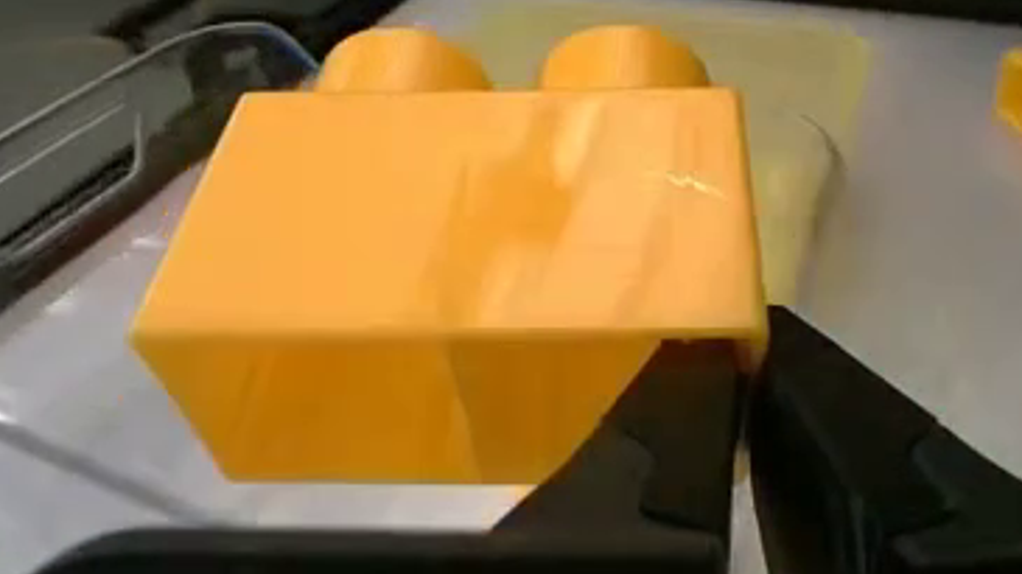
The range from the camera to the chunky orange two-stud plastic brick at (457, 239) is 4 inches.
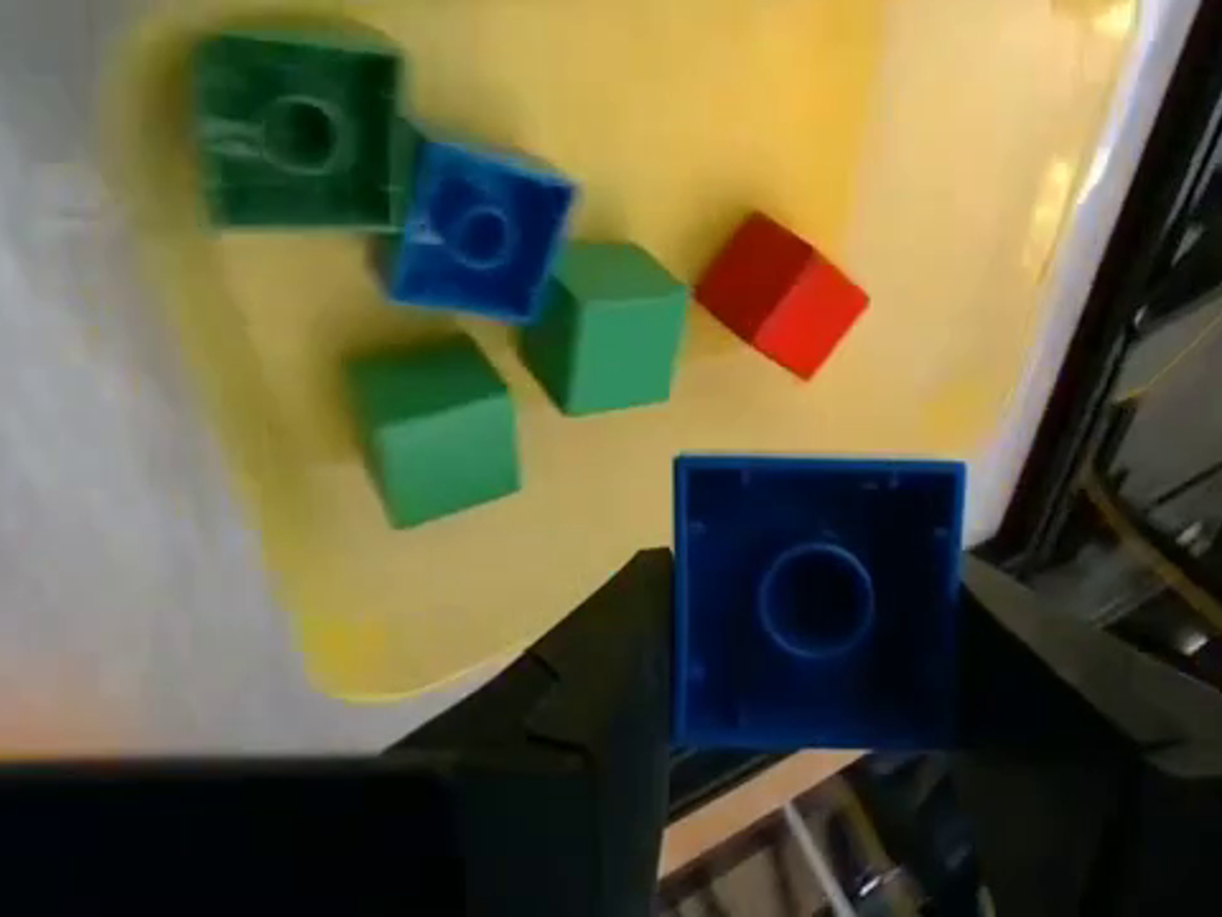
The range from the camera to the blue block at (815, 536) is 4 inches.
